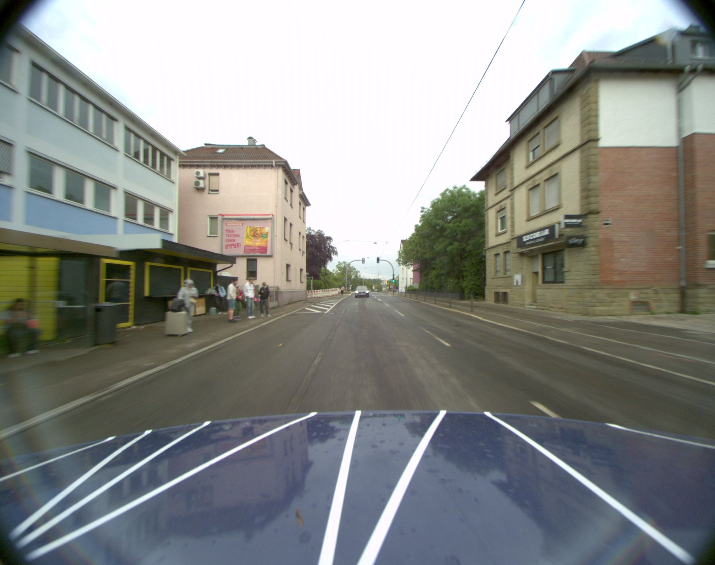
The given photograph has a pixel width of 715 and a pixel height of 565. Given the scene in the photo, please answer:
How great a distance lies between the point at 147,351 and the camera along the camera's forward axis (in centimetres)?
639

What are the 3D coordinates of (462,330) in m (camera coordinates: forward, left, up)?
(9.24, -3.81, -1.64)

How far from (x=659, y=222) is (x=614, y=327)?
6172mm

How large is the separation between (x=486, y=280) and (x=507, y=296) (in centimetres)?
545

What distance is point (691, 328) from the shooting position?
334 inches

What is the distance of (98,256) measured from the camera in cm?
576

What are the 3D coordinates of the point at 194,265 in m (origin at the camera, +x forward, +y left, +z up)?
(11.77, 7.70, 0.94)

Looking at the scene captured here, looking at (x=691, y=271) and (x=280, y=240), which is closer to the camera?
(x=691, y=271)

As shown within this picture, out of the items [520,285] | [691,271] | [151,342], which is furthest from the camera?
[520,285]

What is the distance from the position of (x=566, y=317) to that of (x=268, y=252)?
17948 mm

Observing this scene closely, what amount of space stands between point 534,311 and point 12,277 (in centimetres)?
2057

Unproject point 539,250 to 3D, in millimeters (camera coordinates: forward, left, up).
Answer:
(14052, -10116, 1965)

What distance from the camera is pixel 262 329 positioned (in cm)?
977

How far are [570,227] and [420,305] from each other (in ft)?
32.4

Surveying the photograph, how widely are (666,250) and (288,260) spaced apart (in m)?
21.3

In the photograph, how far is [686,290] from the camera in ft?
35.2

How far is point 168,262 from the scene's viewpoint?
10090mm

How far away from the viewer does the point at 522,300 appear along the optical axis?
15567mm

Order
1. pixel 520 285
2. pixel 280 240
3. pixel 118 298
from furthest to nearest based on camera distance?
pixel 280 240 > pixel 520 285 > pixel 118 298

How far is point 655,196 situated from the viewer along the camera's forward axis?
35.9 ft

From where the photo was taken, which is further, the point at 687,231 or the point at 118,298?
the point at 687,231

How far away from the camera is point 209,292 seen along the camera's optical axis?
1268cm
